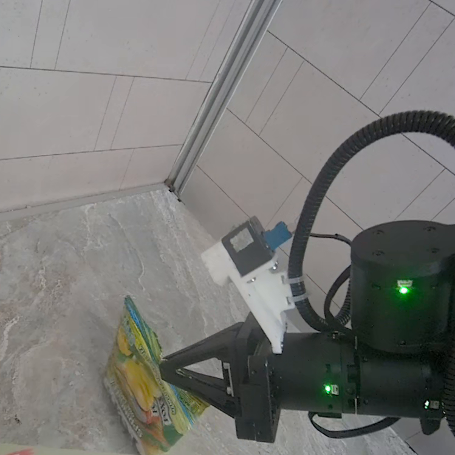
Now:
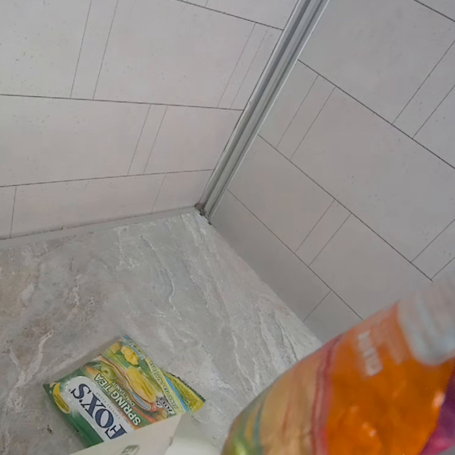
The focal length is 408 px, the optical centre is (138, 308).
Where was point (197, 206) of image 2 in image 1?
[166, 182]
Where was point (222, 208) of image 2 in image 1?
[191, 185]
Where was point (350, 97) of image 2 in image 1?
[319, 72]
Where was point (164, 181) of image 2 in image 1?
[132, 157]
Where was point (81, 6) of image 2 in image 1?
out of view
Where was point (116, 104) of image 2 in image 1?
[79, 75]
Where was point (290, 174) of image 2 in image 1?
[259, 150]
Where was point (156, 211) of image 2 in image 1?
[124, 188]
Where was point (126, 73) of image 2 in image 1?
[90, 42]
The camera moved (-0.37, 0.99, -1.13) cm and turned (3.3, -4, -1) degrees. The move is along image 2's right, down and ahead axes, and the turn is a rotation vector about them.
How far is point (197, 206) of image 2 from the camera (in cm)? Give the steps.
In image 1: (166, 182)
Lens distortion: small, but non-square pixels can throw off triangulation
Depth by eye ≈ 92.6 cm
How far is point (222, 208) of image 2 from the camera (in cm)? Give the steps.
In image 1: (191, 185)
Lens distortion: small, but non-square pixels can throw off triangulation
Depth by eye ≈ 91.1 cm
